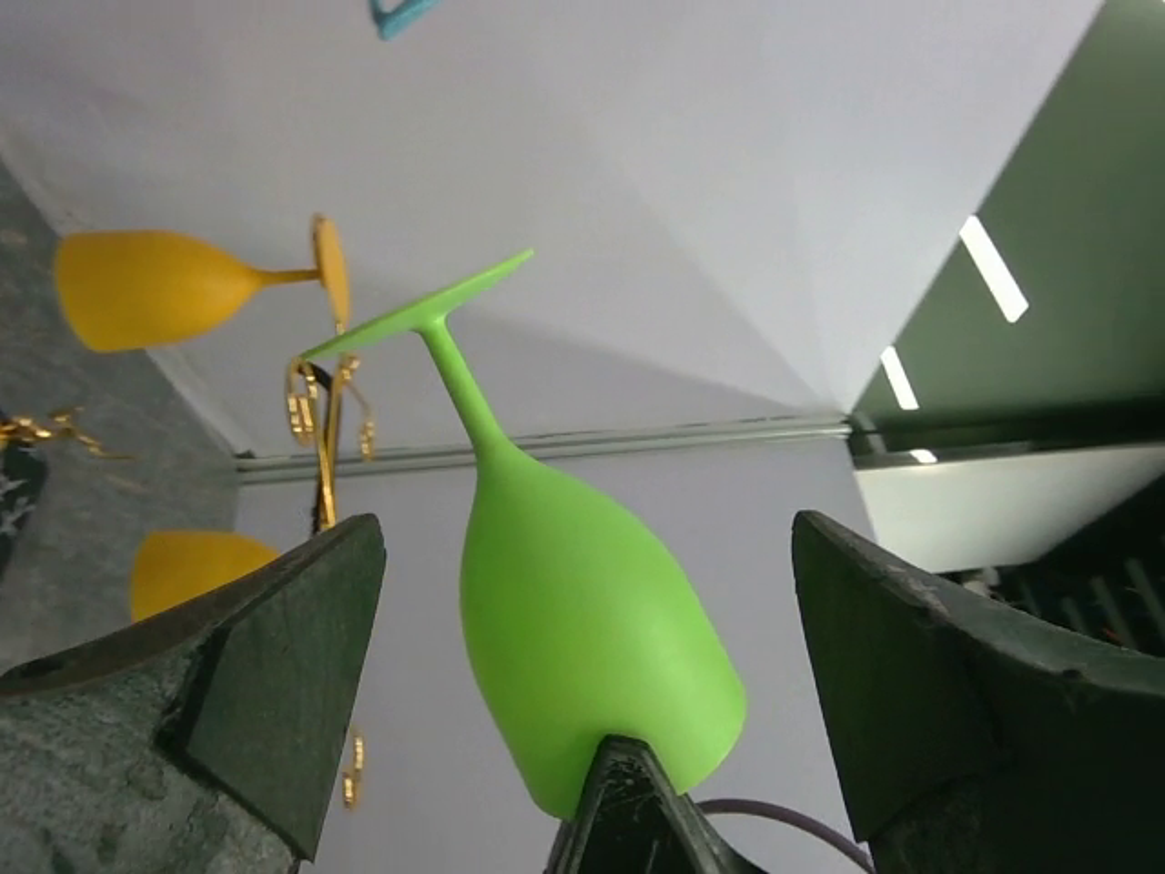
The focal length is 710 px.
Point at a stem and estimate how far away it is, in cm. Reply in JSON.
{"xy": [486, 436], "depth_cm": 22.0}
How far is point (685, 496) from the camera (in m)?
1.090
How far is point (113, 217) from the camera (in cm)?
64.9
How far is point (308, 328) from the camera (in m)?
0.820
